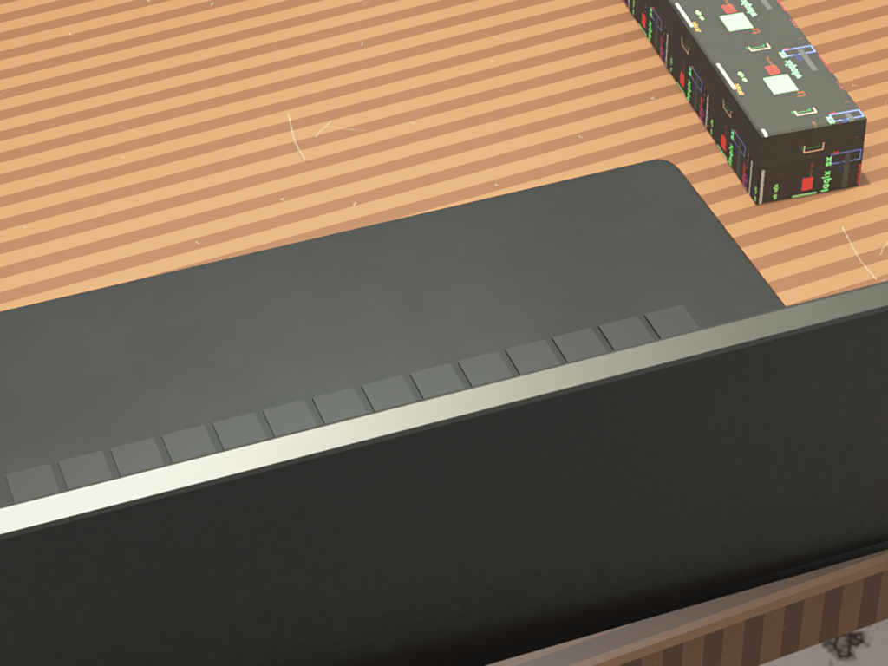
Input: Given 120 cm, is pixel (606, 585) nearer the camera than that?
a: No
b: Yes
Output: b: Yes
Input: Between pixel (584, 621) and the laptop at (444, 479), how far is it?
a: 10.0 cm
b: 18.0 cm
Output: b: 18.0 cm
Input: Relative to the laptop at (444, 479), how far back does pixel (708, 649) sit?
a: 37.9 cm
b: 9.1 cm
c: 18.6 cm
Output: c: 18.6 cm
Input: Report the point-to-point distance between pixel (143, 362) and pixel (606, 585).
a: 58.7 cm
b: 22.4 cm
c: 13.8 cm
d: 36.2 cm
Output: b: 22.4 cm
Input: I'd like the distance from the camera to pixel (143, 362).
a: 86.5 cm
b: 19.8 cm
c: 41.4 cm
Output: a: 86.5 cm
